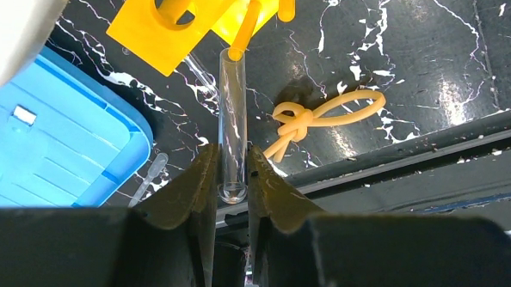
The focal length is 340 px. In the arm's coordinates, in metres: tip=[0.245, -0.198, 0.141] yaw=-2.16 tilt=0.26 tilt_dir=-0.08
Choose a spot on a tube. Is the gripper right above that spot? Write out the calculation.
Tube: at (232, 108)
Where the gripper would land: (232, 148)
Error right in the picture ≈ -0.001 m
Error up in the picture ≈ 0.016 m
Picture right, in the arm's axes = (cos(yaw), sin(yaw)) = (cos(-2.16), sin(-2.16)) = (-0.556, -0.831)
Picture up, in the arm's axes = (-sin(yaw), cos(yaw)) = (0.831, -0.556)
Move = error right * picture right + error up * picture up = -0.001 * (-0.556, -0.831) + 0.016 * (0.831, -0.556) = (0.014, -0.008) m
New position = tip + move = (0.245, -0.198) + (0.014, -0.008) = (0.259, -0.206) m
Distance to move = sqrt(0.014^2 + (-0.008)^2) = 0.016 m
Lined up (within 0.02 m)? 0.016 < 0.02, so yes
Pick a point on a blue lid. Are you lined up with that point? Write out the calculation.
Blue lid: at (52, 140)
Where the gripper would land: (232, 148)
Error right in the picture ≈ -0.209 m
Error up in the picture ≈ -0.139 m, ignoring height (the point only appears above the landing spot because of the viewpoint)
Picture right, in the arm's axes = (cos(yaw), sin(yaw)) = (cos(-2.16), sin(-2.16)) = (-0.556, -0.831)
Picture up, in the arm's axes = (-sin(yaw), cos(yaw)) = (0.831, -0.556)
Move = error right * picture right + error up * picture up = -0.209 * (-0.556, -0.831) + (-0.139) * (0.831, -0.556) = (0.001, 0.251) m
New position = tip + move = (0.245, -0.198) + (0.001, 0.251) = (0.246, 0.053) m
Distance to move = sqrt(0.001^2 + 0.251^2) = 0.251 m
Lined up (within 0.02 m)? 0.251 >= 0.02, so no
